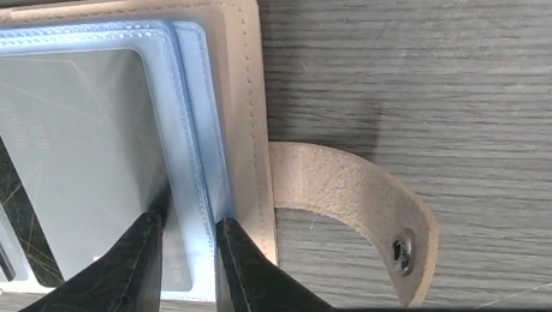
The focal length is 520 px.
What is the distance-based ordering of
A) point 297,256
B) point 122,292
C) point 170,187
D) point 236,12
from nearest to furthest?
point 122,292, point 236,12, point 170,187, point 297,256

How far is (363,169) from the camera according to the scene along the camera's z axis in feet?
0.449

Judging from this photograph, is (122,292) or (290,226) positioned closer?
(122,292)

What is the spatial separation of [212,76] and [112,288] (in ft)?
0.187

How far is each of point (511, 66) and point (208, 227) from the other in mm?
85

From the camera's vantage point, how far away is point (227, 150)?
133mm

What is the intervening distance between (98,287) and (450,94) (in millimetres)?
90

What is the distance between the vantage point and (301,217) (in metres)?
0.153

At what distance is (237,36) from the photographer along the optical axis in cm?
11.9

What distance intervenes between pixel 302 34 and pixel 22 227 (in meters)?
0.103

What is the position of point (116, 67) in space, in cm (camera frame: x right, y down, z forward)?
(-3.8, -2.1, 12.1)

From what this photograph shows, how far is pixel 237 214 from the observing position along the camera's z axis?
0.477ft

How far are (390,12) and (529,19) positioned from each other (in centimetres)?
2.8

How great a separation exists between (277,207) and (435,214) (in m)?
0.043

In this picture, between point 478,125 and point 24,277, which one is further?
point 24,277

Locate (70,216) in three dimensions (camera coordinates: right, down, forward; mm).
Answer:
(-62, 18, 148)

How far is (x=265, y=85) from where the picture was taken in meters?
0.129

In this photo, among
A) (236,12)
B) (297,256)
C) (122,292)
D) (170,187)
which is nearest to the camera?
(122,292)

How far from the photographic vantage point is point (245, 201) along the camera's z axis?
0.469 feet

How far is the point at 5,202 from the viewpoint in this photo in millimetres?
147

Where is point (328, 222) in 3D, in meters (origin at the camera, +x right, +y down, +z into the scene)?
(0.015, 0.019, 0.153)

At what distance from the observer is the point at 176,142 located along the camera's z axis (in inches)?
5.18

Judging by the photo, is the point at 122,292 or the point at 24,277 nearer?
the point at 122,292
